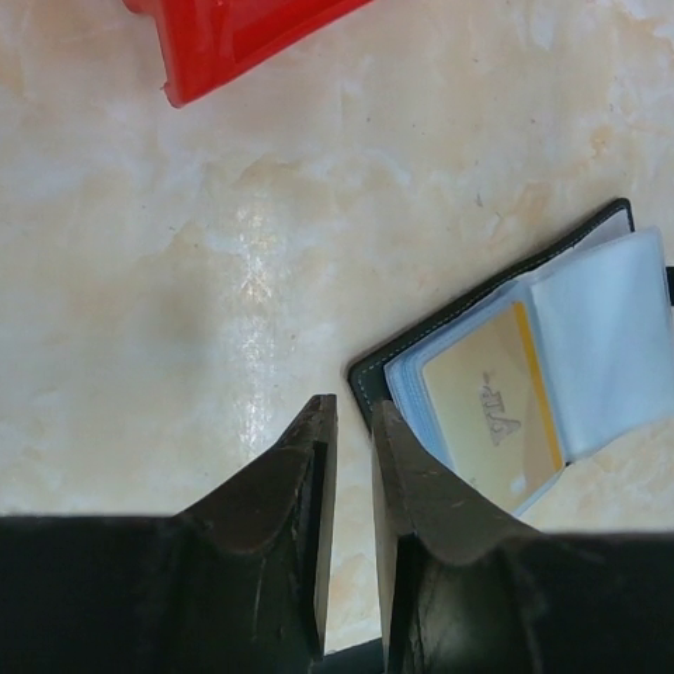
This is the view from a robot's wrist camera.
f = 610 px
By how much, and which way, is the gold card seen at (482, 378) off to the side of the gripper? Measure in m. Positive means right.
0.051
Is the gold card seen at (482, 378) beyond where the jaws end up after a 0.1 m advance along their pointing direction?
No.
